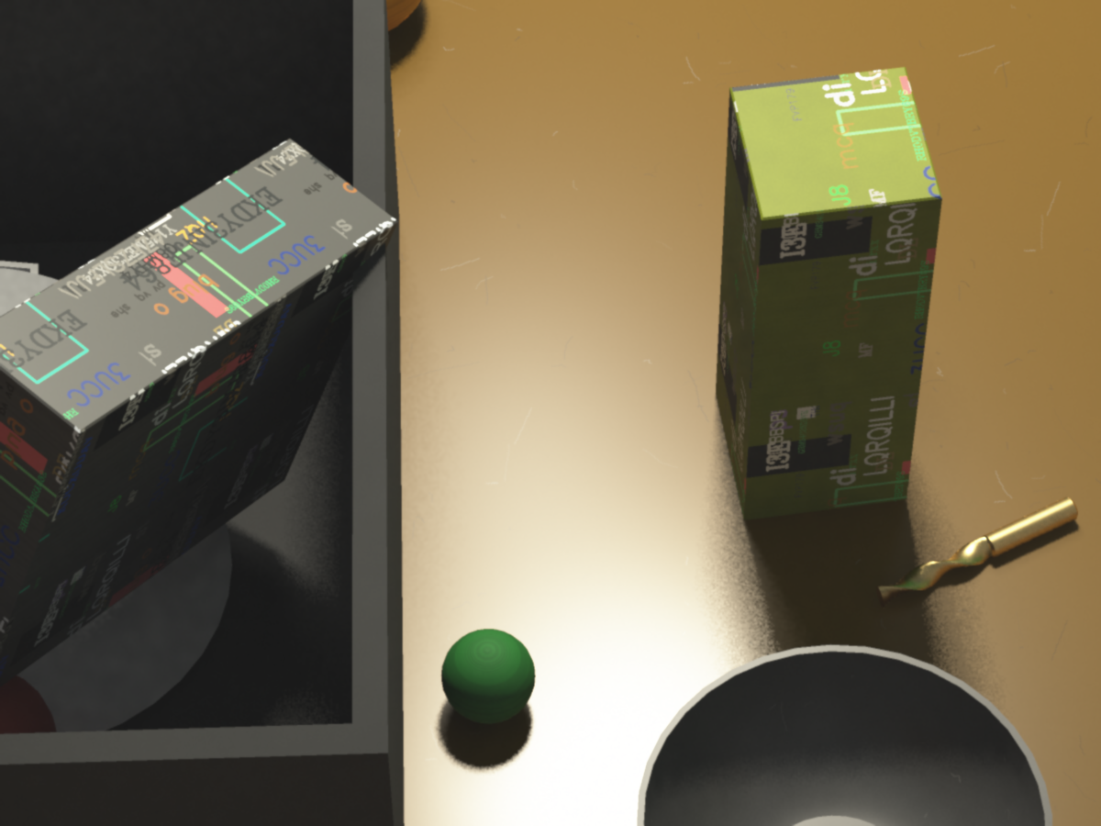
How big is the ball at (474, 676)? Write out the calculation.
Real span: about 3.9 cm
Edges: (441, 676), (535, 676)
Span in the image = 535 - 441 = 94 px
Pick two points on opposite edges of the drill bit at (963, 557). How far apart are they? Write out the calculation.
Real span: about 9.9 cm
Edges: (878, 598), (1075, 505)
Span in the image = sqrt((1075 - 878)^2 + (598 - 505)^2) = 218 px
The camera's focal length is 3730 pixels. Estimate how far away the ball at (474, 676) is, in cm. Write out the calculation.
Distance = focal length * real span / span in the image = 3730 * 3.9 / 94 = 154.8 cm
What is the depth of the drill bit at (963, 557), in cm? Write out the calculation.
Distance = focal length * real span / span in the image = 3730 * 9.9 / 218 = 169.4 cm
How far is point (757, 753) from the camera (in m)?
1.548
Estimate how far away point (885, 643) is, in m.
1.603
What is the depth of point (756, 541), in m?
1.636
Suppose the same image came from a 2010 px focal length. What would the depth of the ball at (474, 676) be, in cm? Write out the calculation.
Distance = focal length * real span / span in the image = 2010 * 3.9 / 94 = 83.4 cm
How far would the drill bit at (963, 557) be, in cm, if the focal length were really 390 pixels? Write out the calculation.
Distance = focal length * real span / span in the image = 390 * 9.9 / 218 = 17.7 cm
